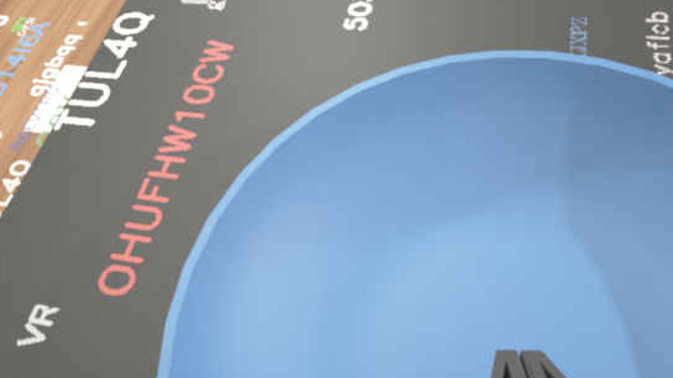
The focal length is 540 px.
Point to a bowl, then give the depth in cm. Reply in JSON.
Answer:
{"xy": [477, 251], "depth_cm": 17.4}

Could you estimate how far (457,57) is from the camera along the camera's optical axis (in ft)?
0.571

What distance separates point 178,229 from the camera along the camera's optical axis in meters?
0.204

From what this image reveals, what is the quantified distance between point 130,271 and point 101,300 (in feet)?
0.045

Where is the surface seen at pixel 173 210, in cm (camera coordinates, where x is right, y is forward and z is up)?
(-6.3, 20.8, -0.8)

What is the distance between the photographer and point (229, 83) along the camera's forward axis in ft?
0.778

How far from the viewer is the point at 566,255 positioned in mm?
168

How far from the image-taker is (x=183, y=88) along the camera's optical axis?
24.0cm

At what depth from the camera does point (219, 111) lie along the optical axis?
0.230 m

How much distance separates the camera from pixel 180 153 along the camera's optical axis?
0.222 meters

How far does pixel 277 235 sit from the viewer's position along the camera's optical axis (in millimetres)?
170

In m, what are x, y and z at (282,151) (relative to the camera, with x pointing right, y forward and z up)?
(-0.017, 0.169, 0.012)

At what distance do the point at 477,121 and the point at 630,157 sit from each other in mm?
49

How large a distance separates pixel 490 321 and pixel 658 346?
0.155 feet

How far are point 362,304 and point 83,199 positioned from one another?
0.124 meters
